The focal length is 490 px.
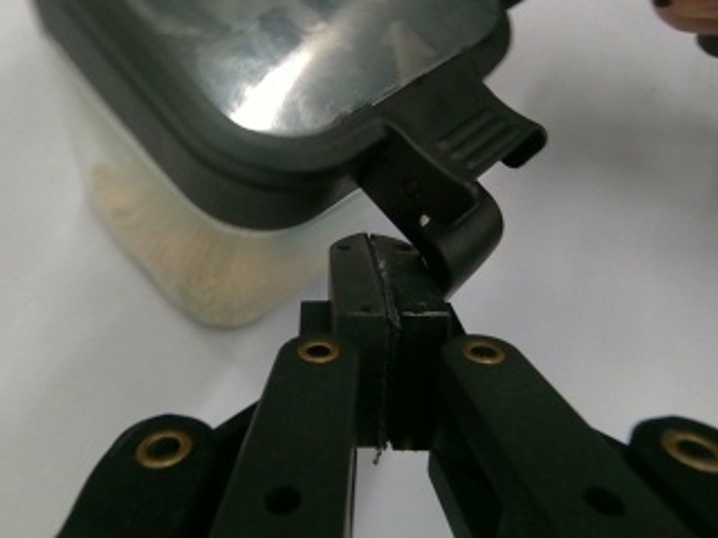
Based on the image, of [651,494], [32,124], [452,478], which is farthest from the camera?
[32,124]

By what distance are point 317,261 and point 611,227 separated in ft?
0.436

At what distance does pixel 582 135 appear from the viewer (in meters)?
0.232

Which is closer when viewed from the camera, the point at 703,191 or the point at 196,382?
the point at 196,382

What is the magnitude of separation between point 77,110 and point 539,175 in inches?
7.08

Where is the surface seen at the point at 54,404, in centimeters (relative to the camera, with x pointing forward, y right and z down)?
(11.9, -7.9, 3.5)

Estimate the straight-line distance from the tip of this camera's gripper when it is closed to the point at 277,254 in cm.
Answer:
5.3

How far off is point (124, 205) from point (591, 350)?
171mm

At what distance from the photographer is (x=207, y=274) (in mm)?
146

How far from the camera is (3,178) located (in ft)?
0.447

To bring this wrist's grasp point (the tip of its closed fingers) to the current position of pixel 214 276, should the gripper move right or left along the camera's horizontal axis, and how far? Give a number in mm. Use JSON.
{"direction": "left", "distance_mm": 46}

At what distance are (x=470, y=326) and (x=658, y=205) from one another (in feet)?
0.407

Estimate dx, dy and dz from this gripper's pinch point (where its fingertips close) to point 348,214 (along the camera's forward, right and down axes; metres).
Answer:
(0.060, -0.005, -0.021)

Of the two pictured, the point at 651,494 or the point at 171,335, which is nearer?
the point at 651,494

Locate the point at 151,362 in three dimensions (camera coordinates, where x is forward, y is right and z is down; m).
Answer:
(0.132, -0.058, 0.026)

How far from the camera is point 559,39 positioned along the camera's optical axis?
0.845ft

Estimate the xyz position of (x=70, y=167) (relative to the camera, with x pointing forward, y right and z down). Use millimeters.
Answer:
(145, -90, -32)

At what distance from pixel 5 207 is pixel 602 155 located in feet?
0.781

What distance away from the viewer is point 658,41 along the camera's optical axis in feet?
0.938

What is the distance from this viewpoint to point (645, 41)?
0.924 feet

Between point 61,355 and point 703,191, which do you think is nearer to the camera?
point 61,355

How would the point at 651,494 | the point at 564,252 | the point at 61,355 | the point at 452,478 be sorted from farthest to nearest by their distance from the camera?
1. the point at 564,252
2. the point at 61,355
3. the point at 452,478
4. the point at 651,494

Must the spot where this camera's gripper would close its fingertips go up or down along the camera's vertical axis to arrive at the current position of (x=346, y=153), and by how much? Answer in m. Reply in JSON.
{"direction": "up", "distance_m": 0.022}

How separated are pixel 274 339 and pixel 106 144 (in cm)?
8.4

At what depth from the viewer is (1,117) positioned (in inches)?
5.64

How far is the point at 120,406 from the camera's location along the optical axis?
124 mm

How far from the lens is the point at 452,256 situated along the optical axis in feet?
0.292
